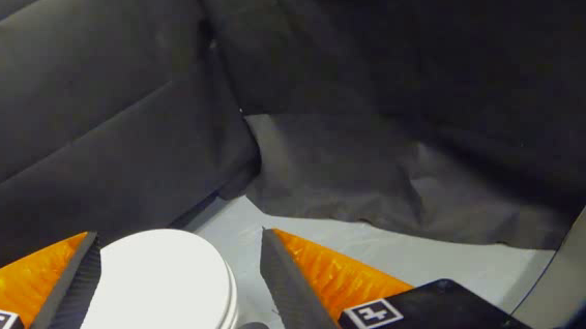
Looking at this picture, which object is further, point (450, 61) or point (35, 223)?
point (35, 223)

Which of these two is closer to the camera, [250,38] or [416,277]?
[416,277]

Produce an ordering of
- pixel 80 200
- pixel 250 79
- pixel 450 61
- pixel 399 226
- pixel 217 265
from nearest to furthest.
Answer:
pixel 217 265
pixel 450 61
pixel 80 200
pixel 399 226
pixel 250 79

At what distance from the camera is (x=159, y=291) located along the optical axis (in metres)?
0.437

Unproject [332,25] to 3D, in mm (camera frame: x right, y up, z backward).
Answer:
(105, 338, -690)

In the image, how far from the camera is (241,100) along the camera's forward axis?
1.049 m

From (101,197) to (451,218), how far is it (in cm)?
87.9

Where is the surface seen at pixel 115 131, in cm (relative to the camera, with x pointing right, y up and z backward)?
(-42.9, 8.3, -74.1)

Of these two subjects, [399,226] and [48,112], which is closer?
[48,112]

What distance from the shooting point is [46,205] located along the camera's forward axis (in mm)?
677

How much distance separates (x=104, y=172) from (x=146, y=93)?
0.846ft

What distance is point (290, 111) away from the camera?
97.6 centimetres

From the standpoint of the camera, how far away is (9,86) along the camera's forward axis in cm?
53.0

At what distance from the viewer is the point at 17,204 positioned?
2.048 ft

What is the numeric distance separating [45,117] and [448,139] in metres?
0.924

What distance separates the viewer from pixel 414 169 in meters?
0.824

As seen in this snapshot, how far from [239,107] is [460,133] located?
0.682 m

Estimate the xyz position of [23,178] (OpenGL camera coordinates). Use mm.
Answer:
(-615, -69, -615)

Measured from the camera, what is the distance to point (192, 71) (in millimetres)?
853

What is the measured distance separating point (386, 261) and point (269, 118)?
600mm

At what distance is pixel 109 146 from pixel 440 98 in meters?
0.776

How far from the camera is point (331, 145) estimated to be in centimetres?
95.6

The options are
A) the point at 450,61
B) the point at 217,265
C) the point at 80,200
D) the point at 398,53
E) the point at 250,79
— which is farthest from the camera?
the point at 250,79
